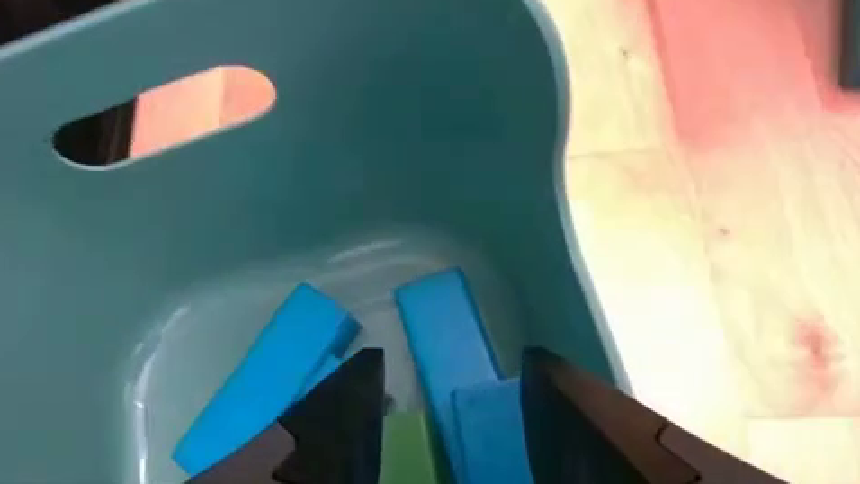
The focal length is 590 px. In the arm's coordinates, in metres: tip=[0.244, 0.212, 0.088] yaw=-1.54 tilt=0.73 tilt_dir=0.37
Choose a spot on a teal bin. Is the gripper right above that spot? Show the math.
Teal bin: pixel (358, 177)
Where the gripper would land: (496, 399)
Offset right in the image ≈ -0.037 m
Offset up in the image ≈ 0.066 m
Image right, in the arm's axes = (cos(yaw), sin(yaw)) = (cos(-1.54), sin(-1.54)) = (0.031, -1.000)
Image up, in the arm's axes = (-sin(yaw), cos(yaw)) = (1.000, 0.031)
Move = offset right × image right + offset up × image up = -0.037 × (0.031, -1.000) + 0.066 × (1.000, 0.031) = (0.065, 0.039) m
Target = tip + move = (0.244, 0.212) + (0.065, 0.039) = (0.309, 0.251) m
Distance to move = √(0.065² + 0.039²) = 0.076 m
Lined up (within 0.02 m)? 0.076 ≥ 0.02, so no
